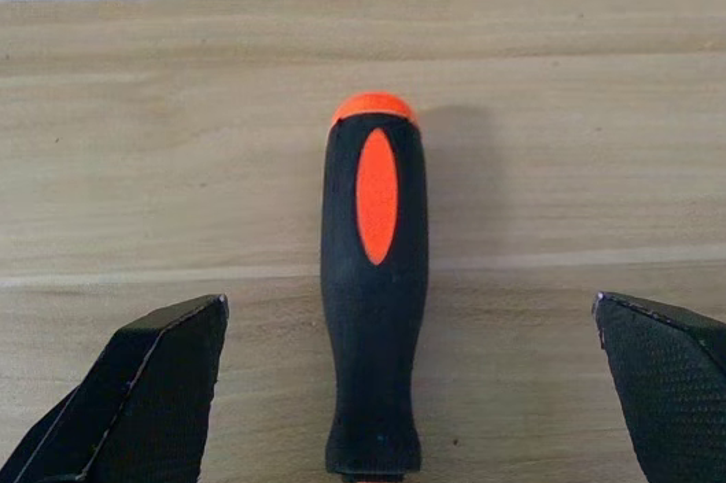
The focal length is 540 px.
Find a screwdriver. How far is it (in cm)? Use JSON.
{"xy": [372, 244], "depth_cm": 11.8}
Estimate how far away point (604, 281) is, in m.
0.136
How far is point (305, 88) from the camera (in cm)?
16.0
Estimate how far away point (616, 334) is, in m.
0.096
